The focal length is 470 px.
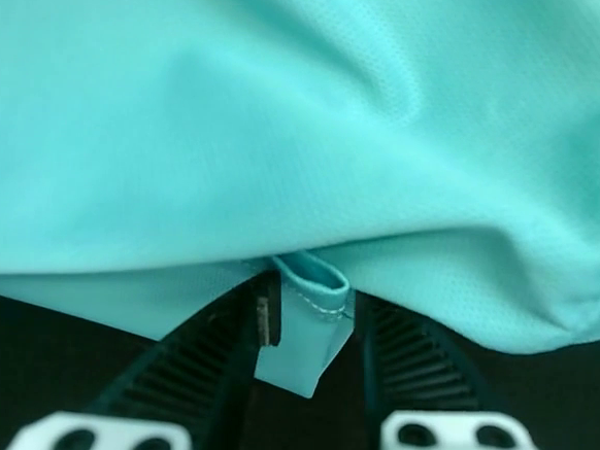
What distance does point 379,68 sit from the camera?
0.431 feet

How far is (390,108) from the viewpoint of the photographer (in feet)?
0.439

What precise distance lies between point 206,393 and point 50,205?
0.292ft

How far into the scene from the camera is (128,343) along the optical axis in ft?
0.544

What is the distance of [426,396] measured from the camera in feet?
0.283

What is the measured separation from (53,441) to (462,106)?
0.411 ft

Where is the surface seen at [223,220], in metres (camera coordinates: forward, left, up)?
(0.136, 0.022, 0.001)

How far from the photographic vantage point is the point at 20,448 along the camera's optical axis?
7.1 cm

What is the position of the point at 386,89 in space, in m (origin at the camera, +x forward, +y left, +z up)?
(0.133, -0.024, 0.039)

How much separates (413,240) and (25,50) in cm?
12.3

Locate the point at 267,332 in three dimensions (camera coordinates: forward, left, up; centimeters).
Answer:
(12.3, 0.9, -2.8)

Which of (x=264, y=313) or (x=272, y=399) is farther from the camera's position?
(x=272, y=399)

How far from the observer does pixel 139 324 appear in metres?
0.162

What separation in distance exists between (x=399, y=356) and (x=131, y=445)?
0.053 meters

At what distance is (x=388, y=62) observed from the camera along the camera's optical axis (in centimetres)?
13.1

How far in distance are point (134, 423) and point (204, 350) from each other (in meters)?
0.025

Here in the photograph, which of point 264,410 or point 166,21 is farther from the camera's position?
point 264,410

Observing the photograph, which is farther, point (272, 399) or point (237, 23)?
point (272, 399)

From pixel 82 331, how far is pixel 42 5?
107 millimetres

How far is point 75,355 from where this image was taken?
173mm

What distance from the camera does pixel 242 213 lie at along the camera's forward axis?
5.26 inches
